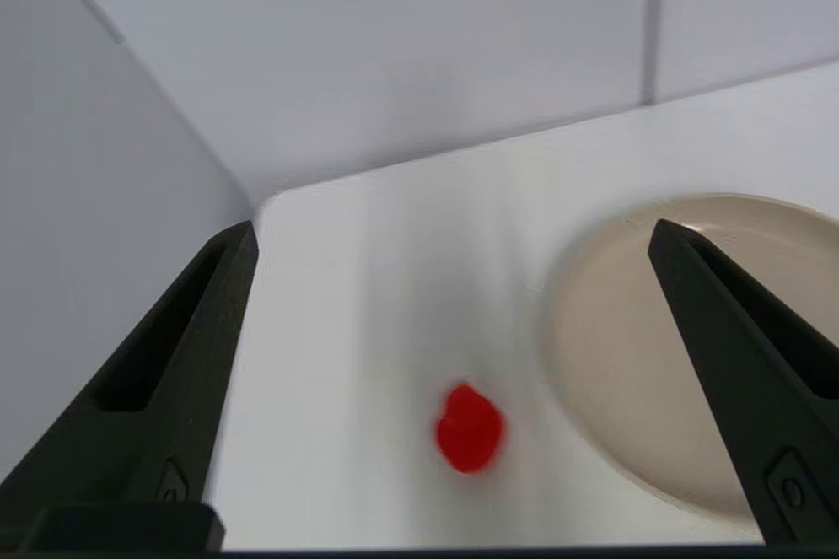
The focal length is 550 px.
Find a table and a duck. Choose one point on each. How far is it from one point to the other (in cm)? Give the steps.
Table: pixel (377, 290), depth ≈ 44.9 cm
Duck: pixel (470, 429), depth ≈ 33.7 cm
Difference across the image ≈ 10.4 cm
Depth difference = 44.9 - 33.7 = 11.2 cm
Straight-line distance = √(difference across the image² + depth difference²) = √(10.4² + 11.2²) = 15.3 cm
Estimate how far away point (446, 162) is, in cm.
51.1
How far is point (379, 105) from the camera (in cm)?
49.0
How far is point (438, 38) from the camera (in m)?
0.439
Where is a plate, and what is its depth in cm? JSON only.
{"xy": [631, 373], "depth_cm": 34.9}
